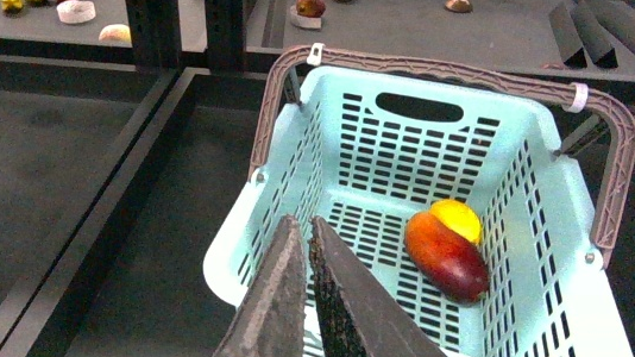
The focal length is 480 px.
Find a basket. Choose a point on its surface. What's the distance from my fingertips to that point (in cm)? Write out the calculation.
Where the fingertips would meet: pixel (295, 230), depth ≈ 10.2 cm
Basket: pixel (366, 146), depth ≈ 64.2 cm
Forward = object depth - fingertip depth = 64.2 - 10.2 = 54.0 cm
Right of the fingertips ≈ 14.3 cm
Down from the fingertips ≈ 0.2 cm
Straight-line distance = √(forward² + right² + down²) = √(54.0² + 14.3² + 0.2²) = 55.9 cm
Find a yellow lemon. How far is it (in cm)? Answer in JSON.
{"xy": [459, 218], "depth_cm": 57.5}
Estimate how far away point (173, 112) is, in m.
0.80
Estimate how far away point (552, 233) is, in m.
0.42
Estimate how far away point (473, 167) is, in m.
0.61
